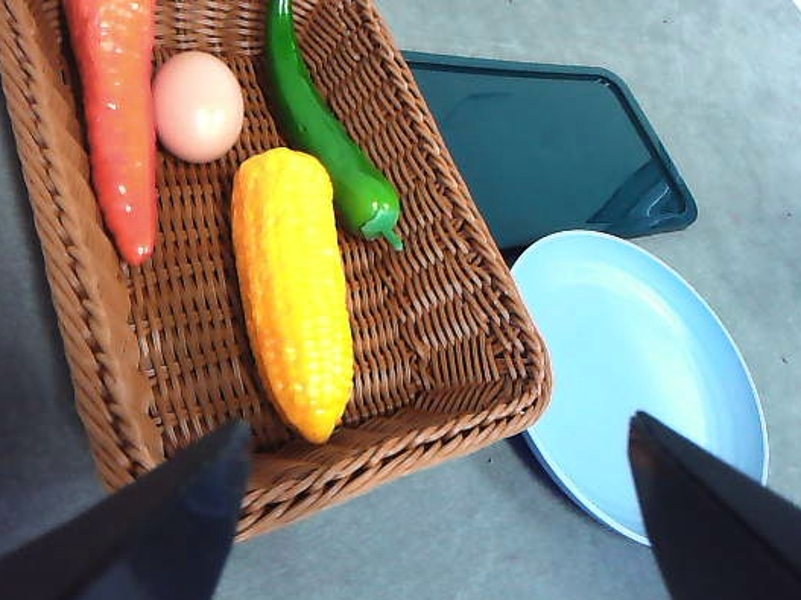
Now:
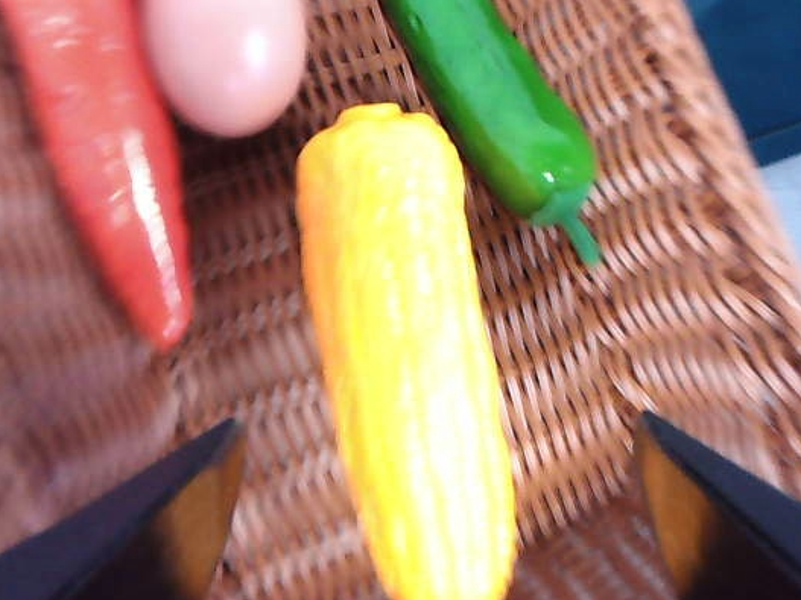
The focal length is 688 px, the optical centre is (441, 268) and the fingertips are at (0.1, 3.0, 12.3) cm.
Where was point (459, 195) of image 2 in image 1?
[332, 194]
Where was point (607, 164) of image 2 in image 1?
[405, 214]
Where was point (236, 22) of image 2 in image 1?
[209, 99]
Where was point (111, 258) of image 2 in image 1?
[114, 203]
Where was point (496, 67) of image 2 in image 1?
[347, 153]
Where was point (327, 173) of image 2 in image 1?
[261, 170]
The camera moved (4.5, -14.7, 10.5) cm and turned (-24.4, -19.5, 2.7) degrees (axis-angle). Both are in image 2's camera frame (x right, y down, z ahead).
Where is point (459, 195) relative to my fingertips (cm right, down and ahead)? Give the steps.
In image 1: (332, 194)
Lens distortion: small
With the camera's turn undone = (332, 194) rotated by (24.4, 19.5, -2.7) degrees = (562, -141)
Parallax in y = -141 - 195 = -336 px
Pixels from centre = -141 - 268 = -409 px
Depth = (focal length * move down - pixels from centre * move ahead) / parallax = (688 * (-14.7) - (-409) * 10.5) / (-336) = (-10113.6 - (-4294.5)) / (-336) = -5819.1 / (-336) = 17.3 cm
Right of the camera = (x - centre x) * depth / focal length = (459 - 441) * 17.3 / 688 = 0.5 cm
Down from the camera = (y - centre y) * depth / focal length = (195 - 268) * 17.3 / 688 = -1.8 cm
From the fingertips = (right, down, depth) - fingertips = (0.5, -1.8, 17.3) - (0.1, 3.0, 12.3) = (0.4, -4.8, 5.0) cm
Between the fingers? no
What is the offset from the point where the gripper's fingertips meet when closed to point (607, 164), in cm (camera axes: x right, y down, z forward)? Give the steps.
In image 1: (405, 214)
Lens distortion: small
With the camera's turn undone = (405, 214) rotated by (24.4, 19.5, -2.7) degrees = (650, -129)
Parallax in y = -129 - 164 = -293 px
Pixels from centre = -129 - 268 = -397 px
Depth = (focal length * move down - pixels from centre * move ahead) / parallax = (688 * (-14.7) - (-397) * 10.5) / (-293) = (-10113.6 - (-4168.5)) / (-293) = -5945.1 / (-293) = 20.3 cm
Right of the camera = (x - centre x) * depth / focal length = (607 - 441) * 20.3 / 688 = 4.9 cm
Down from the camera = (y - centre y) * depth / focal length = (164 - 268) * 20.3 / 688 = -3.1 cm
From the fingertips = (right, down, depth) - fingertips = (4.9, -3.1, 20.3) - (0.1, 3.0, 12.3) = (4.8, -6.1, 8.0) cm
Between the fingers? no
